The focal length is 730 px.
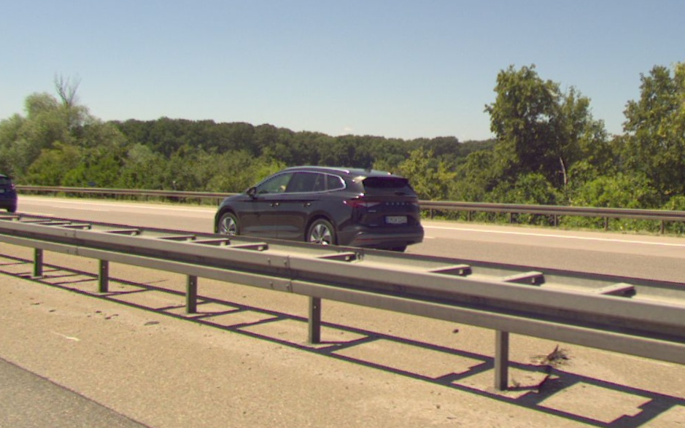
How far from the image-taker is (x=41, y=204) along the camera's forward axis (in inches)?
1042

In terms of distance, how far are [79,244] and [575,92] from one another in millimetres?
28387

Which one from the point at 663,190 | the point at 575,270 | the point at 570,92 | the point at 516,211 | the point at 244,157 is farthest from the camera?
the point at 244,157

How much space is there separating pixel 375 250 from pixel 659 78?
21.4 metres

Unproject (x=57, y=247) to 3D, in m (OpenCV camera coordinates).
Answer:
(-3.32, 0.36, 9.28)

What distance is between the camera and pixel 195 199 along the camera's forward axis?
4270 centimetres

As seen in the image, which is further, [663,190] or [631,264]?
[663,190]

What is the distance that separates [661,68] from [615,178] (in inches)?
194

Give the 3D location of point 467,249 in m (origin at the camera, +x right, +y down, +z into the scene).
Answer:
(1.77, 0.49, 10.16)

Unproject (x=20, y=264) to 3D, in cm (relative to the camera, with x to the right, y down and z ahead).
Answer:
(-505, 75, 1262)

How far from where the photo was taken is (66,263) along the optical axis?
41.1 ft

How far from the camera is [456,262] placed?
10.2 metres

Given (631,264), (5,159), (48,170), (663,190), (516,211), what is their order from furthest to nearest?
(5,159) > (48,170) > (663,190) > (631,264) > (516,211)

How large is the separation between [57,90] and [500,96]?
200 ft

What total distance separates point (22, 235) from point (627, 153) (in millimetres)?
23296

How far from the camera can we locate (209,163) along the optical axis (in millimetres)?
47600

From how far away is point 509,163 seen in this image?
104 feet

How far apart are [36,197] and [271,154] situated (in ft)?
68.5

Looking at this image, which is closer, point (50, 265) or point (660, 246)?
point (50, 265)

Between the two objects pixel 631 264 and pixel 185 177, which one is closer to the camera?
pixel 631 264

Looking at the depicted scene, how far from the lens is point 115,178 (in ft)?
188

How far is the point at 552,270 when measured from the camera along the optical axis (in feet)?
38.9

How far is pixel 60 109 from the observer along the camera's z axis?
7899cm
